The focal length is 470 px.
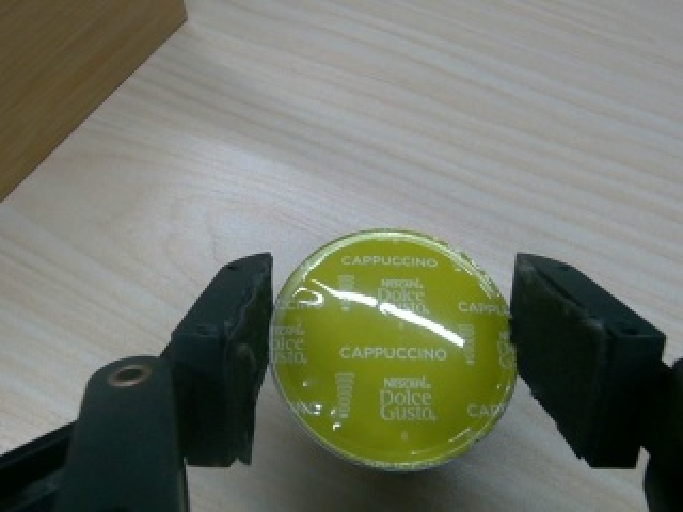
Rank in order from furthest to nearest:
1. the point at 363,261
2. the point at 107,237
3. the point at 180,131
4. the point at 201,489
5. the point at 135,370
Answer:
1. the point at 180,131
2. the point at 107,237
3. the point at 201,489
4. the point at 363,261
5. the point at 135,370

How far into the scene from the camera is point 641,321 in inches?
2.58

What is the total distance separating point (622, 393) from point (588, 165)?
0.422 ft

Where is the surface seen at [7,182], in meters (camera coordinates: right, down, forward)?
(-0.105, -0.023, 0.147)

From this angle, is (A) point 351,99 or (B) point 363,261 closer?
(B) point 363,261

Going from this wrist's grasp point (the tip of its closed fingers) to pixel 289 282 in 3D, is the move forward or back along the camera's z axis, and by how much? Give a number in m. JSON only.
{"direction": "back", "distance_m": 0.023}

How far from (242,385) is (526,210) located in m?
0.122

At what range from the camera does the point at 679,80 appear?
196 mm

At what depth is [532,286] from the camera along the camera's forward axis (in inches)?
3.21

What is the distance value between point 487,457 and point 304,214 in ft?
0.295

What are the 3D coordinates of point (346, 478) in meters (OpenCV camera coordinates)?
(0.001, 0.056, 0.117)

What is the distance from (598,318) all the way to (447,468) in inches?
2.79

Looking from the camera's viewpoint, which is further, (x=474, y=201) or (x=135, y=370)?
(x=474, y=201)

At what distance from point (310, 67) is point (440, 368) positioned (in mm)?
145

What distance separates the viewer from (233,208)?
15.3cm

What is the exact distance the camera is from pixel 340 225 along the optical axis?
152 millimetres

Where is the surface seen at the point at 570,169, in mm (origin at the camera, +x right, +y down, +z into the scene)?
(85, -32, 169)

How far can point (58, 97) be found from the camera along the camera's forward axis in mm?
152

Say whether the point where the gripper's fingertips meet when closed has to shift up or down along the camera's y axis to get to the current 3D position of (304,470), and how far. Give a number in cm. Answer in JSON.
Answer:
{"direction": "down", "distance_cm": 4.8}

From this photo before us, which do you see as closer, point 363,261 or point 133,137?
point 363,261

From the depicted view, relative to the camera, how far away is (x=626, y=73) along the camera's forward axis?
0.195m

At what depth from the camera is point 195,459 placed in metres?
0.070

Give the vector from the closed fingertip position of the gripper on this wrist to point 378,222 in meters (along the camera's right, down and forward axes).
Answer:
(0.001, -0.017, 0.041)

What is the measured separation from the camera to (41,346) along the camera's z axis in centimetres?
12.9

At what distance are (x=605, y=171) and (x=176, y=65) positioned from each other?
0.169 meters

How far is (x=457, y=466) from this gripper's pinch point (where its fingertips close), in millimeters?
53

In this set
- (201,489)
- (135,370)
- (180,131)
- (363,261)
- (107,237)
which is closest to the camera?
(135,370)
